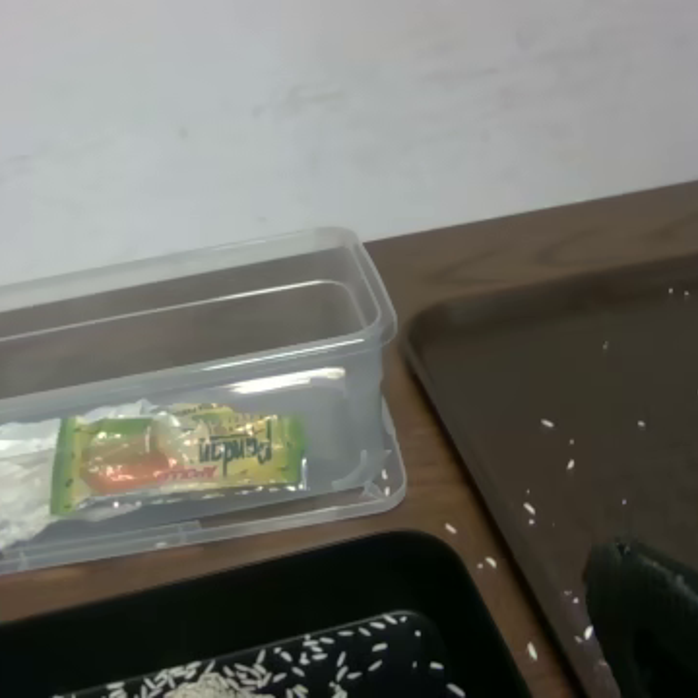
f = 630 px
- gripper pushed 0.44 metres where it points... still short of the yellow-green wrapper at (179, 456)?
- Nope
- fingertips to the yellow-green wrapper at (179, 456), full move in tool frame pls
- Shift 0.057 metres left, 0.130 metres down and 0.211 metres forward.
